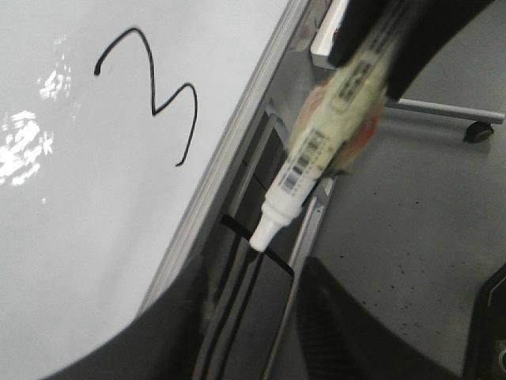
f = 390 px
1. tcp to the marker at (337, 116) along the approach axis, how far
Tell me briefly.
28 millimetres or so.
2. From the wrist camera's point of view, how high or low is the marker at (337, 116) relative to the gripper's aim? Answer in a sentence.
Move 45 millimetres up.
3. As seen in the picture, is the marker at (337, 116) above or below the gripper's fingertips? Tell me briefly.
The marker at (337, 116) appears above the gripper's fingertips in the picture.
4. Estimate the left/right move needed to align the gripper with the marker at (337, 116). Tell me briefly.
Estimate: 28 millimetres right.
